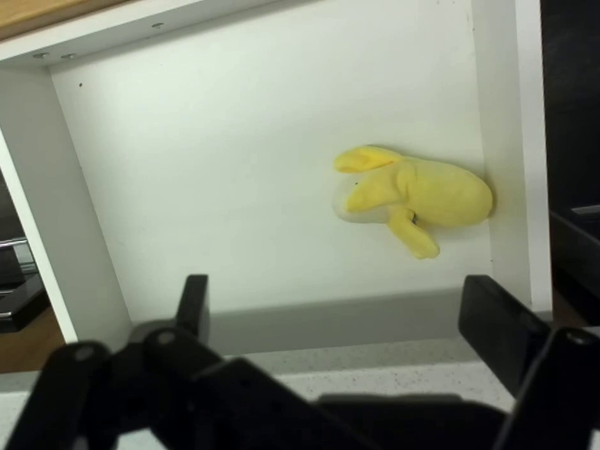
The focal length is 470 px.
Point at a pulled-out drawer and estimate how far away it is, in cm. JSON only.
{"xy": [215, 160], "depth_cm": 44.1}
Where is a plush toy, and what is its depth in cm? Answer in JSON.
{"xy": [444, 193], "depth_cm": 36.5}
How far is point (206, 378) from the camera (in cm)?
9.3
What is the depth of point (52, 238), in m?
0.412
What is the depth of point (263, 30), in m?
0.394
